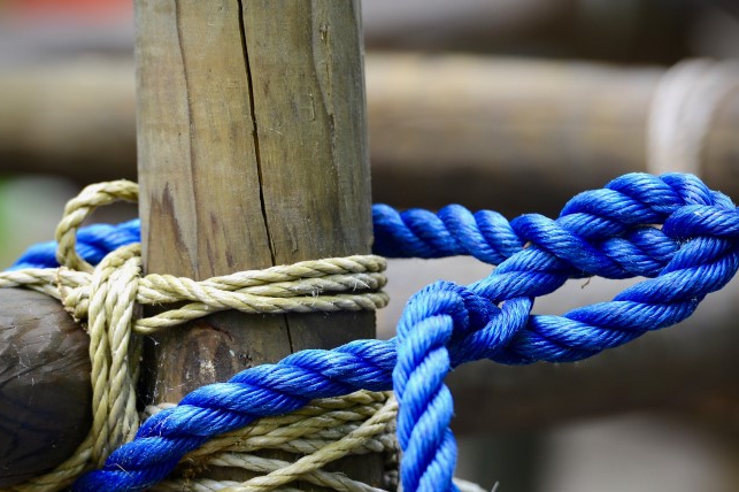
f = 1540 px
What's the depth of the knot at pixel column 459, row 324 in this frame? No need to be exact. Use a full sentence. From the viewpoint of this photo, the knot at pixel column 459, row 324 is 53 centimeters away.
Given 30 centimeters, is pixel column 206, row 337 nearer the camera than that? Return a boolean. False
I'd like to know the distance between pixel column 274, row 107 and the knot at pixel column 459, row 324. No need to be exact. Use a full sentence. A string stretched from pixel column 274, row 107 to the knot at pixel column 459, row 324 would measure 10 centimeters.
